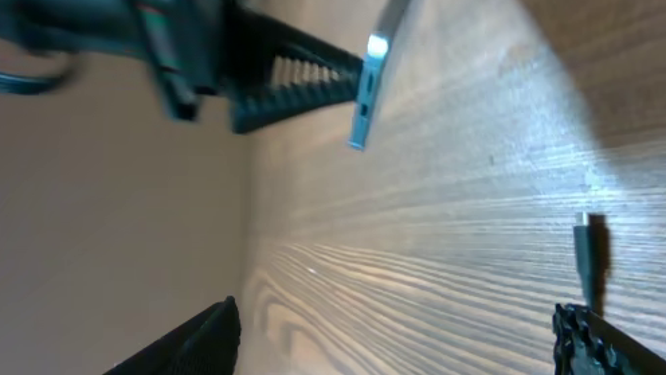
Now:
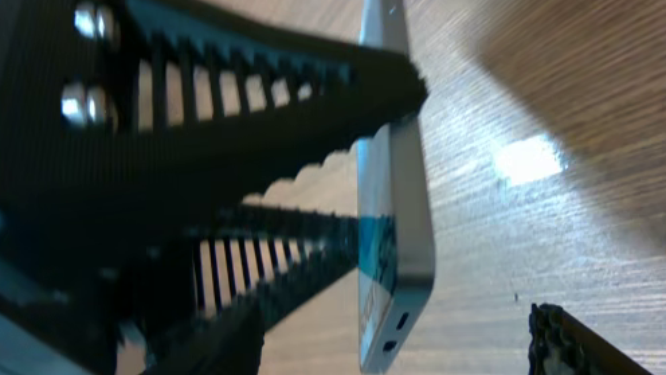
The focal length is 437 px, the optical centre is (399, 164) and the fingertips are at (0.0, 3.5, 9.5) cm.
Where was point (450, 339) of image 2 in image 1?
[439, 196]
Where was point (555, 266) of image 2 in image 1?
[521, 135]
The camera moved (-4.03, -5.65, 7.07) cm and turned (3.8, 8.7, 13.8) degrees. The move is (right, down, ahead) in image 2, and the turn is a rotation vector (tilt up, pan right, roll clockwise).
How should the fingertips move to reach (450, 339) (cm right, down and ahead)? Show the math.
Same point in image 1: (439, 196)
Lens distortion: small
Corrected for the turn = (439, 196) rotated by (-3.8, -8.7, -13.8) degrees = (383, 222)
Parallax in y = 222 - 339 = -117 px
Pixels from centre = 222 - 164 = 58 px
Depth = (focal length * move down - pixels from centre * move ahead) / parallax = (437 * (-5.65) - 58 * 7.07) / (-117) = (-2469.05 - 410.06) / (-117) = -2879.11 / (-117) = 24.6 cm
Right of the camera = (x - centre x) * depth / focal length = (450 - 399) * 24.6 / 437 = 2.9 cm
Down from the camera = (y - centre y) * depth / focal length = (339 - 164) * 24.6 / 437 = 9.9 cm
From the fingertips = (right, down, depth) - fingertips = (2.9, 9.9, 24.6) - (0.0, 3.5, 9.5) = (2.9, 6.4, 15.1) cm
If I closed now, would that point be between the fingertips? no
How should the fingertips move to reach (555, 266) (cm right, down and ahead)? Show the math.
Same point in image 1: (521, 135)
Lens distortion: small
Corrected for the turn = (521, 135) rotated by (-3.8, -8.7, -13.8) degrees = (446, 145)
Parallax in y = 145 - 266 = -121 px
Pixels from centre = 145 - 164 = -19 px
Depth = (focal length * move down - pixels from centre * move ahead) / parallax = (437 * (-5.65) - (-19) * 7.07) / (-121) = (-2469.05 - (-134.33)) / (-121) = -2334.72 / (-121) = 19.3 cm
Right of the camera = (x - centre x) * depth / focal length = (555 - 399) * 19.3 / 437 = 6.9 cm
Down from the camera = (y - centre y) * depth / focal length = (266 - 164) * 19.3 / 437 = 4.5 cm
From the fingertips = (right, down, depth) - fingertips = (6.9, 4.5, 19.3) - (0.0, 3.5, 9.5) = (6.9, 1.0, 9.8) cm
If I closed now, would that point be between the fingertips? no
